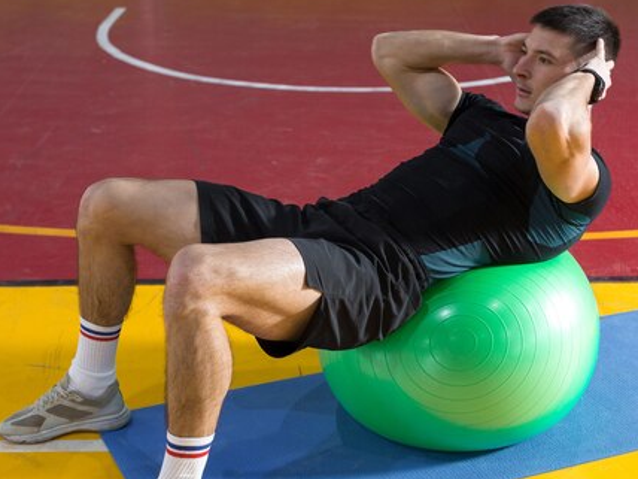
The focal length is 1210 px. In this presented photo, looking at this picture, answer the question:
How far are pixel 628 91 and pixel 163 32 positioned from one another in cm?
335

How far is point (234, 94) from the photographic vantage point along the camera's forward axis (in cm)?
732

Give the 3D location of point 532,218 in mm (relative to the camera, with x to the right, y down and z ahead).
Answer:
(641, -63, 3630)

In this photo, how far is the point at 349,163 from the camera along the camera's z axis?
6208mm

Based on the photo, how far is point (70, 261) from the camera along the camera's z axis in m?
5.17

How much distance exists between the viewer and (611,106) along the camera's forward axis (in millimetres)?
7013

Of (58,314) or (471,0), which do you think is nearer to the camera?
(58,314)

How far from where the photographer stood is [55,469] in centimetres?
368

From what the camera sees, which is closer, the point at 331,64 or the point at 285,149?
the point at 285,149

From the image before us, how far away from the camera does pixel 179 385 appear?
317cm

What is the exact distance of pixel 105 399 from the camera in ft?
12.7

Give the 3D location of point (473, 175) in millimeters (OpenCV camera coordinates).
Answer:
(472, -196, 3709)

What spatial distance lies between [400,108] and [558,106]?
372 centimetres

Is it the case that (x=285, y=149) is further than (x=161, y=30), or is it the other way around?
(x=161, y=30)

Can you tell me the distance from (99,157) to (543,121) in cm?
350

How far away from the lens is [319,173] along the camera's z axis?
239 inches

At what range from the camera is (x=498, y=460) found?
3.69m

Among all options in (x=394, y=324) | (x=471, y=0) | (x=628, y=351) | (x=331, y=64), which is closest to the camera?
(x=394, y=324)

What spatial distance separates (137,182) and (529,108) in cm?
122

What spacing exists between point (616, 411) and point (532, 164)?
90cm

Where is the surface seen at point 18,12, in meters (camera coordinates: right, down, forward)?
(-2.29, -1.73, 9.37)

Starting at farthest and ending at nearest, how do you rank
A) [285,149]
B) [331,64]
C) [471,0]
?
[471,0] > [331,64] > [285,149]

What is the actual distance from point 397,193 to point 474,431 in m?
0.76
